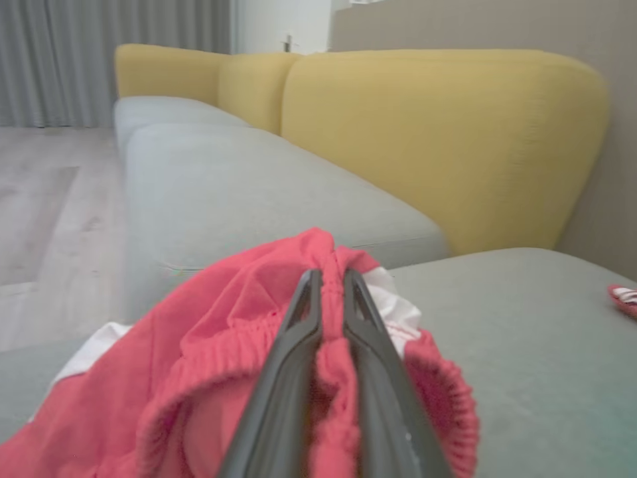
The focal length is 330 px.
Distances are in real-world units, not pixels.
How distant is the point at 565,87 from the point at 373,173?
0.475 metres

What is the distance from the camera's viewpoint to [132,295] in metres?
0.458

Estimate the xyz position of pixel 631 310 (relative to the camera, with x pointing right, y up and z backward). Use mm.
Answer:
(343, -78, -327)

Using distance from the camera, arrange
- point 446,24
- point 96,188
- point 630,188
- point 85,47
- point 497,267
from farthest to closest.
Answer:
point 85,47 → point 96,188 → point 446,24 → point 630,188 → point 497,267

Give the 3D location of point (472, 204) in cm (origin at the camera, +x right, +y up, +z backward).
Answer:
(32.1, 7.1, -66.2)

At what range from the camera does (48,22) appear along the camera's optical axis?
2.483 meters

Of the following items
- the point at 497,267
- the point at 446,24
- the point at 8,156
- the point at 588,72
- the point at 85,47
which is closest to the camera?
the point at 497,267

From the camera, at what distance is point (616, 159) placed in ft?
2.247

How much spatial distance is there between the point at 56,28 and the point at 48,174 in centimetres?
166.3

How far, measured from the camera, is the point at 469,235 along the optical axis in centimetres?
67.9

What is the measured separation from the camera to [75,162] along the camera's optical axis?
6.206 feet

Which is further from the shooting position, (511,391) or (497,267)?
(497,267)

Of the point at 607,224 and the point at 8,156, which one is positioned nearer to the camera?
the point at 607,224

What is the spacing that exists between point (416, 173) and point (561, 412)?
64.2cm

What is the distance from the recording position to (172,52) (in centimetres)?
230.2

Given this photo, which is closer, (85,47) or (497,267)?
(497,267)

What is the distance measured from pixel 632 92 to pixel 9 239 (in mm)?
1765

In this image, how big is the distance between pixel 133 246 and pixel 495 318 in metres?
0.503

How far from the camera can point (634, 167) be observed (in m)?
0.657

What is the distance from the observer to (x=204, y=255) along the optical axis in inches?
17.60

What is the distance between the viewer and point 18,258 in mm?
979

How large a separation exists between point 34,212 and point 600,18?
186.9 centimetres

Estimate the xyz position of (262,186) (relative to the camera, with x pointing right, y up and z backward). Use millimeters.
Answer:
(-108, 102, -644)
